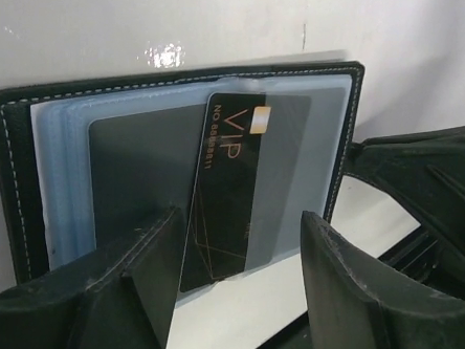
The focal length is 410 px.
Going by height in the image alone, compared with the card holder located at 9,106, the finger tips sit lower.
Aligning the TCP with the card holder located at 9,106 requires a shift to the left.
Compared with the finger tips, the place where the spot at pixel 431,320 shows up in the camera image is lower.
